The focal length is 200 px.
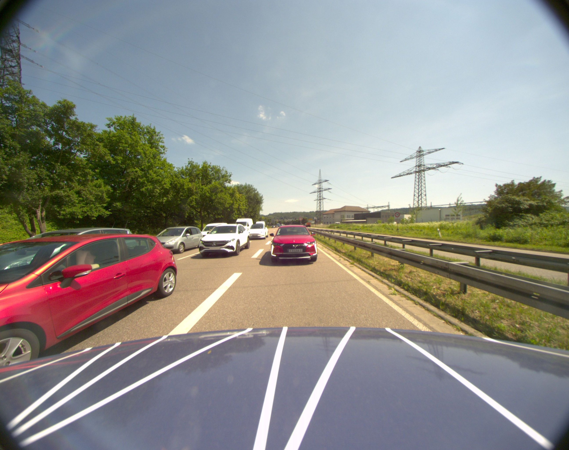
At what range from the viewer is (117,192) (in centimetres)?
2435

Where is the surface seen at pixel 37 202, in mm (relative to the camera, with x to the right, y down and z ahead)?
(-11567, -1134, 9319)

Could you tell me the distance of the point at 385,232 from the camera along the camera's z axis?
32962mm

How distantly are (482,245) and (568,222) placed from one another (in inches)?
356

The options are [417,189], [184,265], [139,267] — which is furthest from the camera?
[417,189]

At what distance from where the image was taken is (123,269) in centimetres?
335

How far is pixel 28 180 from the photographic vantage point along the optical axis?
28.4ft

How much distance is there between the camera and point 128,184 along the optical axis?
23.6 m

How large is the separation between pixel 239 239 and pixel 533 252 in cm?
1814

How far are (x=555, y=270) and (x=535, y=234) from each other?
18995 mm

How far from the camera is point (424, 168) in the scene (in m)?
56.6

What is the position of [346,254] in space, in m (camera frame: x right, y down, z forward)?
(3.00, 1.32, 9.82)

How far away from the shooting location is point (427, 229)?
29.5 meters

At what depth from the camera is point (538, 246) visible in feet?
43.3

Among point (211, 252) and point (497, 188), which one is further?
point (497, 188)

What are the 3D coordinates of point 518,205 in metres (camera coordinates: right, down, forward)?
(24.94, -2.32, 21.38)

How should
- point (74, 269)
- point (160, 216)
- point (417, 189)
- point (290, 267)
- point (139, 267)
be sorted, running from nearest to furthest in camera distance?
1. point (74, 269)
2. point (139, 267)
3. point (290, 267)
4. point (160, 216)
5. point (417, 189)

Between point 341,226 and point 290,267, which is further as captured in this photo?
point 341,226

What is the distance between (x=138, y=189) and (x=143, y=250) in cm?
2531

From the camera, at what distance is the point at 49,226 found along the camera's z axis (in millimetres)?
18182

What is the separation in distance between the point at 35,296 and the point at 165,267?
2187mm

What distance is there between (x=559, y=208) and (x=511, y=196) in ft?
14.0

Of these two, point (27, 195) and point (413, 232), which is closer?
point (27, 195)
